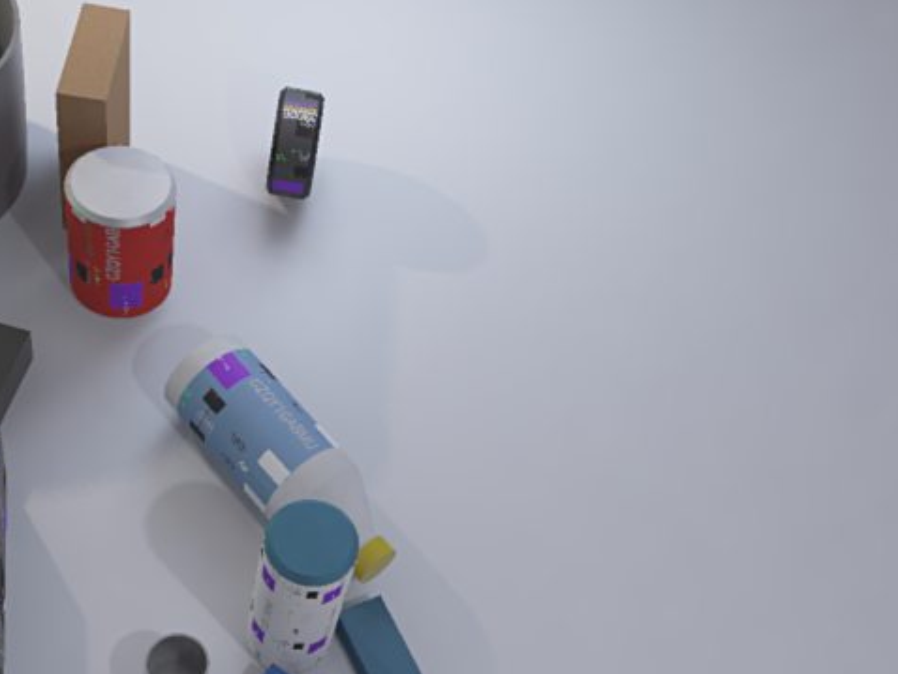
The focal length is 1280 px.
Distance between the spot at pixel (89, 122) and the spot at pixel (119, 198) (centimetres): 6.5 centimetres
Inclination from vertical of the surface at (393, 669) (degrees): 90 deg
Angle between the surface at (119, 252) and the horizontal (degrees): 90 deg
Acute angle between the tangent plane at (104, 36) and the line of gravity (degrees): 90 deg
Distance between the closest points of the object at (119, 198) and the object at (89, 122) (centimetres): 0.8 centimetres
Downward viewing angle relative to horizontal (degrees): 52 deg
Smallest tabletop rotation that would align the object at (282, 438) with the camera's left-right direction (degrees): 47 deg
